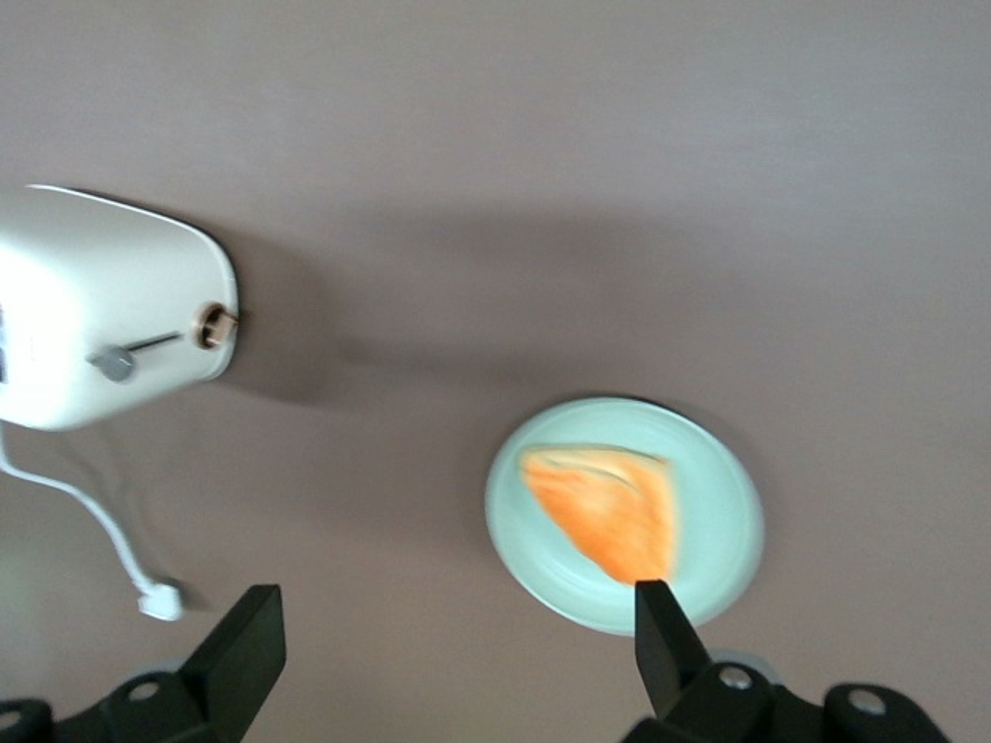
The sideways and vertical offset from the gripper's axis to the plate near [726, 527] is 17.6 centimetres to the right and 9.8 centimetres down.
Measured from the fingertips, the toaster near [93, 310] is 34.1 centimetres away.
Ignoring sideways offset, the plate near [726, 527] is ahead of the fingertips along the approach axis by 27.9 centimetres.
